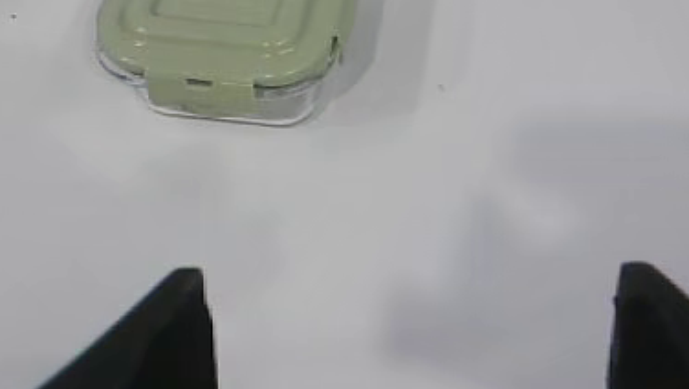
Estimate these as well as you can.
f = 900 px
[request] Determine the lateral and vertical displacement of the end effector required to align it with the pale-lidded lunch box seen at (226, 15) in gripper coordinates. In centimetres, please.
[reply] Go 7.2 centimetres to the left and 3.6 centimetres down.
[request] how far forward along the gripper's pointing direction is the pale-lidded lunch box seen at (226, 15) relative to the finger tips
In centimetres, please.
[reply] I'd say 27.0 centimetres.
